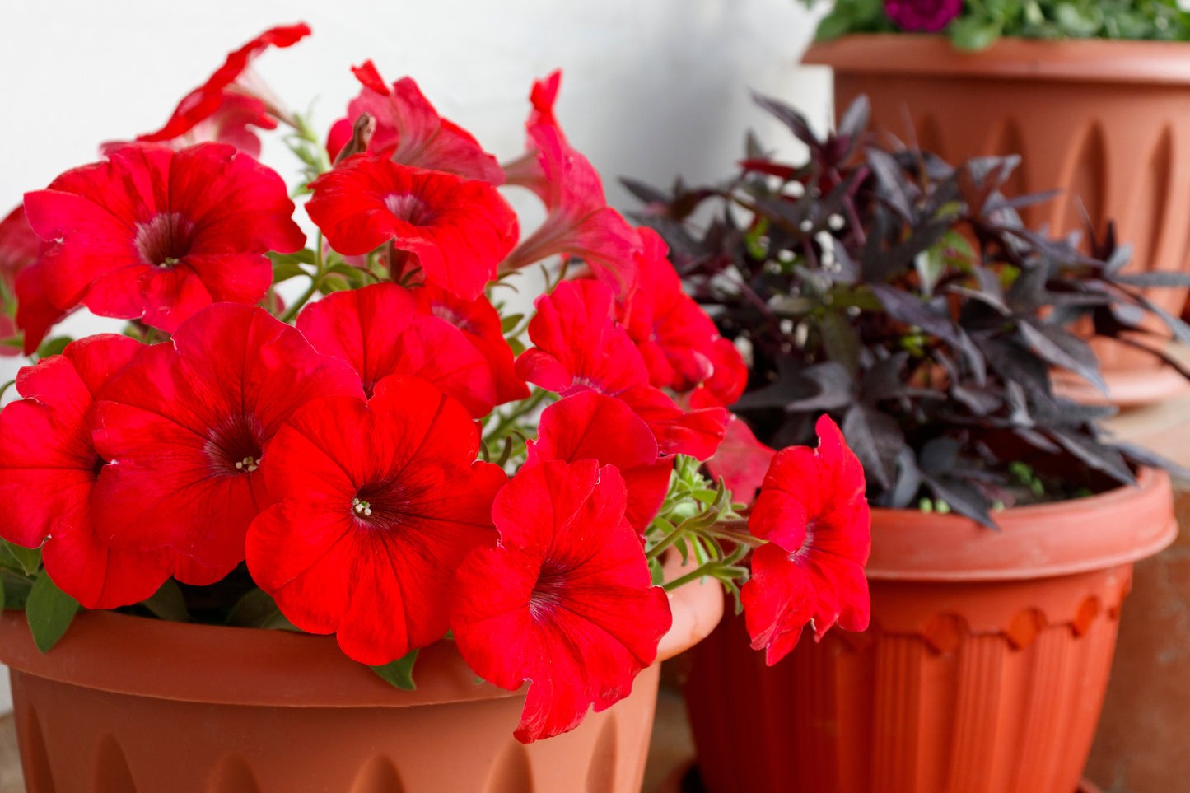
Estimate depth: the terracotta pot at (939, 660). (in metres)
roughly 0.780 metres
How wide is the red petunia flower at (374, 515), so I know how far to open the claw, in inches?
roughly 3.2 inches
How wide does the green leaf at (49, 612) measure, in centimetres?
roughly 1.6 centimetres
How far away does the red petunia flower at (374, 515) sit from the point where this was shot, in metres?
roughly 0.480 metres
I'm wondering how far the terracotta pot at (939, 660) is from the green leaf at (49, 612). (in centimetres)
roughly 43.4 centimetres
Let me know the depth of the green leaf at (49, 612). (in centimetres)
roughly 51.5 centimetres
